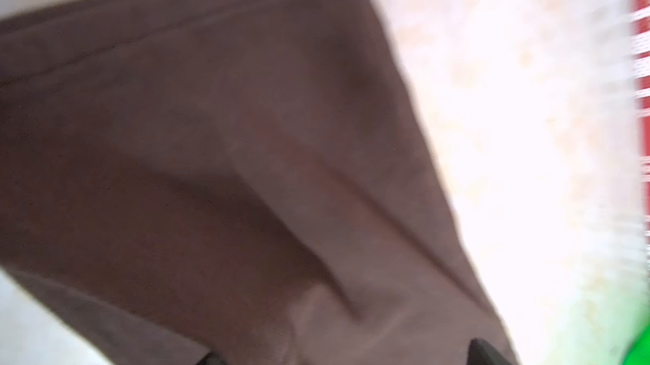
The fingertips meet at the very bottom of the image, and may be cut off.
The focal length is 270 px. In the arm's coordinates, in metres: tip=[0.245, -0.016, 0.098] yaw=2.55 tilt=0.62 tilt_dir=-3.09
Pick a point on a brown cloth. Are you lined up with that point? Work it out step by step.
Brown cloth: at (196, 171)
Spot straight below the gripper: (282, 273)
Gap right in the image ~ -0.043 m
Gap up in the image ~ 0.059 m
Image right, in the arm's axes = (cos(yaw), sin(yaw)) = (cos(2.55), sin(2.55)) = (-0.830, 0.558)
Image up, in the arm's axes = (-sin(yaw), cos(yaw)) = (-0.558, -0.830)
Move = gap right * image right + gap up * image up = -0.043 * (-0.830, 0.558) + 0.059 * (-0.558, -0.830) = (0.003, -0.073) m
Target = tip + move = (0.245, -0.016) + (0.003, -0.073) = (0.248, -0.089) m
Distance to move = sqrt(0.003**2 + (-0.073)**2) = 0.073 m
Lined up (within 0.02 m)? 0.073 >= 0.02, so no
